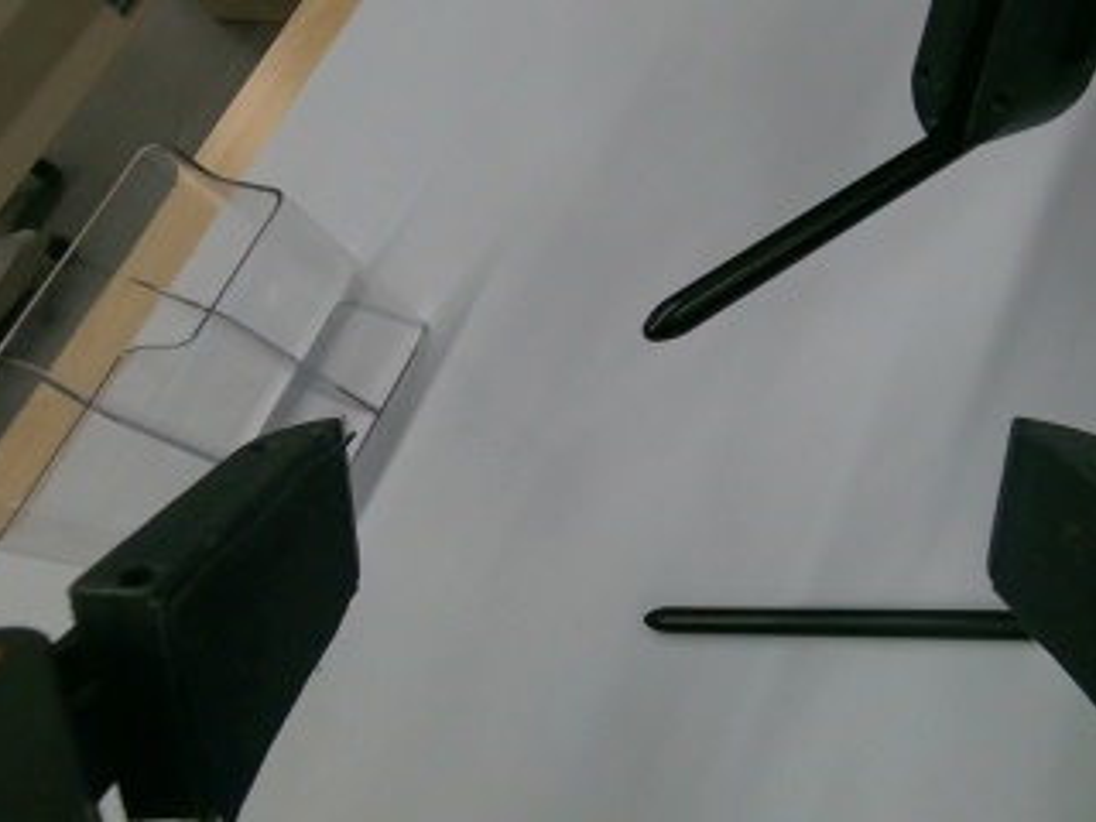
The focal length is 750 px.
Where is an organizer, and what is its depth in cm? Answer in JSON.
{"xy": [210, 330], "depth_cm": 22.5}
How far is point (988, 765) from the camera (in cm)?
17.8
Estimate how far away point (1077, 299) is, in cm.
21.4
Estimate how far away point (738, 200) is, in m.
0.275
